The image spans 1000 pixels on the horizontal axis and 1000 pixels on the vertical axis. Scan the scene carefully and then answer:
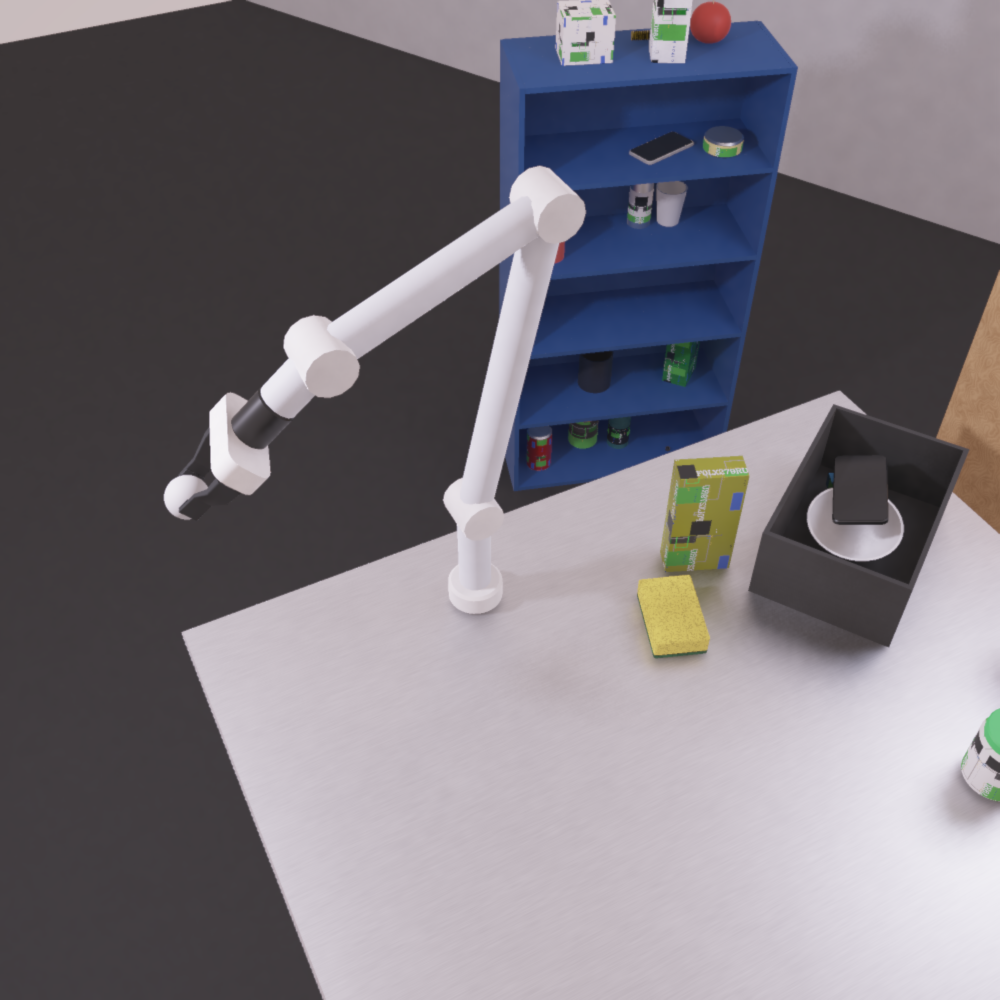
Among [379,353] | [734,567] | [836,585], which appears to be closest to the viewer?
[836,585]

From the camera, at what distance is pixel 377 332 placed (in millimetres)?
1114

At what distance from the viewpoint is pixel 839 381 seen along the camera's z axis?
10.812 ft

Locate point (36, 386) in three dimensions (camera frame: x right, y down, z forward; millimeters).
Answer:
(-1356, -332, 3277)

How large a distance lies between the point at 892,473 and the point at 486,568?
648 mm

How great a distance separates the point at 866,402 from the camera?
3230 millimetres

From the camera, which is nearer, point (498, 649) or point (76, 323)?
point (498, 649)

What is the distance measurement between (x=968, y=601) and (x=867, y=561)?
0.471 ft

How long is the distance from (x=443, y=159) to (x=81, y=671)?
245.2cm

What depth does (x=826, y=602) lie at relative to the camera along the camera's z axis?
4.943 feet

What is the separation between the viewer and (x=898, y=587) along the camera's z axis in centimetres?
142.4

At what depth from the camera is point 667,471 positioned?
1738 millimetres

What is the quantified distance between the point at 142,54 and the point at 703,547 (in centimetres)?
423.6

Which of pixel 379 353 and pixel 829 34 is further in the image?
pixel 829 34

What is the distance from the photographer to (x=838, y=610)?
4.937ft

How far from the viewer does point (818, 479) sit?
1721mm

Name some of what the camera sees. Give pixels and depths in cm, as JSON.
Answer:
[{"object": "box", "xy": [703, 513], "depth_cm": 151.1}, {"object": "sponge", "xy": [672, 616], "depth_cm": 149.7}]

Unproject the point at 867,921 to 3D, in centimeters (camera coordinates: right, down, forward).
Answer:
(40.7, 46.6, 123.9)
